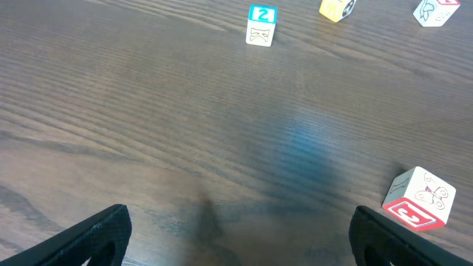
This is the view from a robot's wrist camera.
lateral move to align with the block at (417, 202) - Right by 123 millimetres.
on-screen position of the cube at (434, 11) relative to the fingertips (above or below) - Above.
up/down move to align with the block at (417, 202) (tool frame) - Down by 42 millimetres.
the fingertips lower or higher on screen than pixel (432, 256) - Higher.
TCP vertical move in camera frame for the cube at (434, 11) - Up.
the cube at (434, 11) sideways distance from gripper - Right by 247 millimetres.
